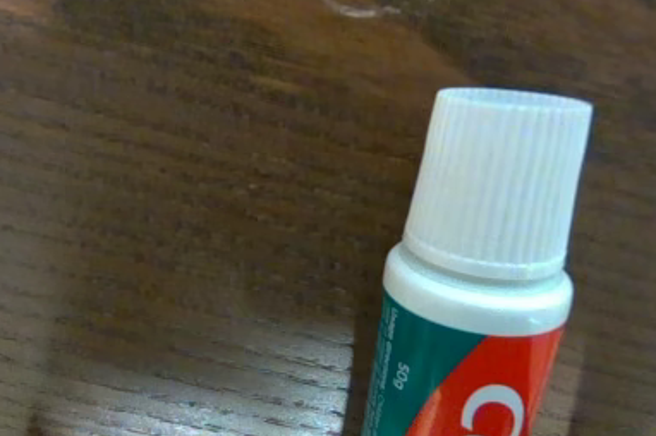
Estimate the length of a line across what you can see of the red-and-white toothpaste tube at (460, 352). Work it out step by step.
Physical size ≈ 2.0 cm
Edges: (378, 339), (551, 368)
Size in the image = √((551 - 378)² + (368 - 339)²) = 175 px
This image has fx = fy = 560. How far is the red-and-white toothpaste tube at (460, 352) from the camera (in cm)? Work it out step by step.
Distance = focal length · physical size / size in the image = 560 · 2.0 / 175 = 6.4 cm
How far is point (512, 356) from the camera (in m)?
0.063
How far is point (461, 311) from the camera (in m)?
0.062
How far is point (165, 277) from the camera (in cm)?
8.2
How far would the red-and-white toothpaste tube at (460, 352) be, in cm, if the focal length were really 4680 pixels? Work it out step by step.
Distance = focal length · physical size / size in the image = 4680 · 2.0 / 175 = 53.5 cm
